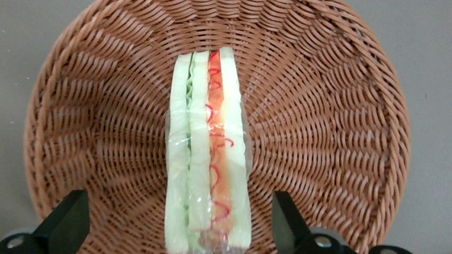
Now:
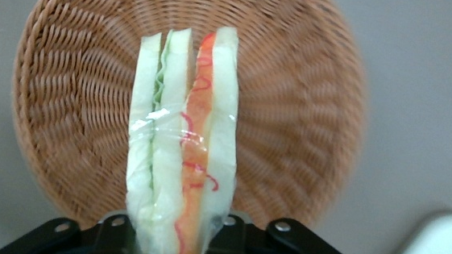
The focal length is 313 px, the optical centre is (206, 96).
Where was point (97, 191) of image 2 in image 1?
[109, 240]
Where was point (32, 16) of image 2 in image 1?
[61, 41]
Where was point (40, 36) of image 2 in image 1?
[67, 63]
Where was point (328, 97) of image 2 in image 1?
[367, 143]
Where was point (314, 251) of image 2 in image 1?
on the gripper
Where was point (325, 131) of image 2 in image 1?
[362, 177]
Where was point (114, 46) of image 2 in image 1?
[139, 76]
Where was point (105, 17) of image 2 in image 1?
[134, 46]
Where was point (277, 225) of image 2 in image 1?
on the gripper
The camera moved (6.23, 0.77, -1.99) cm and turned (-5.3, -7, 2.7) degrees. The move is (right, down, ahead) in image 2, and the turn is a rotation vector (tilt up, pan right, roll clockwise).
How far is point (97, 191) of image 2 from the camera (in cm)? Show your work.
In image 1: (109, 240)
Lens distortion: small
Without the rotation = (109, 240) rotated by (5.3, 7, -2.7) degrees = (158, 206)
Parallax in x = 158 - 97 = 61 px
Pixels from centre = 158 - 206 = -48 px
Depth = (focal length * move right - pixels from centre * move ahead) / parallax = (313 * 6.23 - (-48) * (-1.99)) / 61 = (1949.99 - 95.52) / 61 = 1854.47 / 61 = 30.4 cm
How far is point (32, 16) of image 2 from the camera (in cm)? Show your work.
In image 1: (61, 41)
Lens distortion: small
Without the rotation = (61, 41) rotated by (5.3, 7, -2.7) degrees = (100, 20)
Parallax in x = 100 - 32 = 68 px
Pixels from centre = 100 - 206 = -106 px
Depth = (focal length * move right - pixels from centre * move ahead) / parallax = (313 * 6.23 - (-106) * (-1.99)) / 68 = (1949.99 - 210.94) / 68 = 1739.05 / 68 = 25.6 cm
